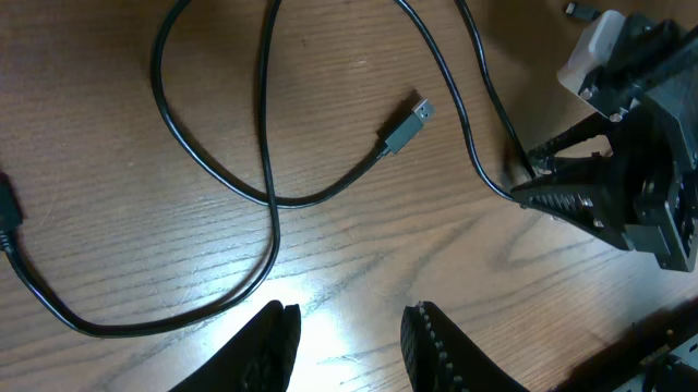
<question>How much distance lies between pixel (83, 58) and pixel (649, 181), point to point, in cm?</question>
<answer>Measured point to point, pixel (83, 58) and pixel (649, 181) are 28.6 centimetres apart.</answer>
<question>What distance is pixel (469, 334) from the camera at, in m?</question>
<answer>Pixel (469, 334) sits 0.290 metres from the camera.</answer>
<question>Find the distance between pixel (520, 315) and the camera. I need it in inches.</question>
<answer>The camera is separated from pixel (520, 315) by 12.2 inches.</answer>
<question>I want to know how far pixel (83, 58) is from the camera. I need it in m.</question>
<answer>The z-distance from the camera to pixel (83, 58) is 0.169 metres.</answer>
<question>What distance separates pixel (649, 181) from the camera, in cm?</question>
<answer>The distance between the lens and pixel (649, 181) is 17.6 centimetres.</answer>
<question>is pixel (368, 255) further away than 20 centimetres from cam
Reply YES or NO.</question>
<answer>YES</answer>
